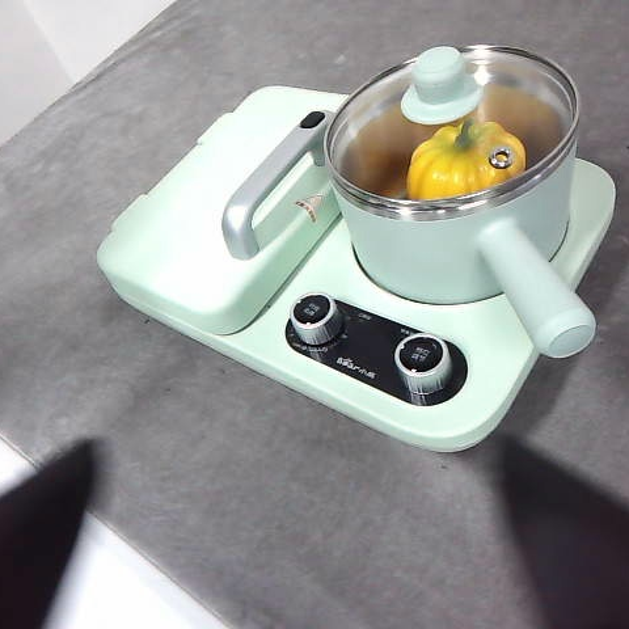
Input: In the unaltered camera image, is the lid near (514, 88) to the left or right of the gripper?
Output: right
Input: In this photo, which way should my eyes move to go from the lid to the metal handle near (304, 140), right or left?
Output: left
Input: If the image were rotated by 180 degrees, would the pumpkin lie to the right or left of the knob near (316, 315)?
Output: left
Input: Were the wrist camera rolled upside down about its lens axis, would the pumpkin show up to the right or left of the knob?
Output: left
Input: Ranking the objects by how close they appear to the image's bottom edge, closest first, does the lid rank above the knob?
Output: no
